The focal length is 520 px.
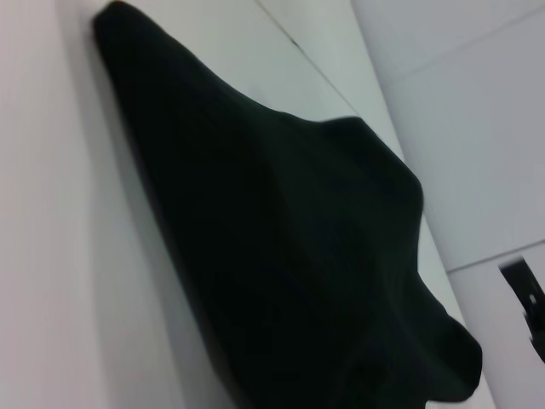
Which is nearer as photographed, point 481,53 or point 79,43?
point 79,43

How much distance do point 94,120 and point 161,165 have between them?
33 mm

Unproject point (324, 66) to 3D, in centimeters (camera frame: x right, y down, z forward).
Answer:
(6.8, -16.9, 61.9)

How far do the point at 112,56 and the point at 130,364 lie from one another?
0.13m

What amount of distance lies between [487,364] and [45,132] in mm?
832

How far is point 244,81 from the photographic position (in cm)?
36.8

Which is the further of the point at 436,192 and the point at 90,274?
the point at 436,192

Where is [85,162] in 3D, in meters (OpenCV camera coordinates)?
(-0.066, -0.017, 0.191)

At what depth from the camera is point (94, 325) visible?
0.17m

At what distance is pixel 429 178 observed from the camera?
915 mm

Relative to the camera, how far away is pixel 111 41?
22.7 centimetres

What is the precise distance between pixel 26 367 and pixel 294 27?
0.48 m

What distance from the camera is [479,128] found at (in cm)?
88.5

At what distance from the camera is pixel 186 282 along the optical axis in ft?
0.71

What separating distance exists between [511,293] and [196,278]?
746mm

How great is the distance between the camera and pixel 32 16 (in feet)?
0.64

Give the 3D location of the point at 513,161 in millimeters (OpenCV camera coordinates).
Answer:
(401, -76, 854)

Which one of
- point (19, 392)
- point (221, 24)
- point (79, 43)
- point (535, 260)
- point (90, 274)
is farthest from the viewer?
point (535, 260)

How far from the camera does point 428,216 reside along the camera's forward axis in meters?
0.91

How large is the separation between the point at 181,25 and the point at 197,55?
0.02 meters

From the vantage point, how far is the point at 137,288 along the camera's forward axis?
0.621 feet

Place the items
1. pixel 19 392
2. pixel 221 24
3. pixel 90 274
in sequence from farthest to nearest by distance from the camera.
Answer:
pixel 221 24, pixel 90 274, pixel 19 392
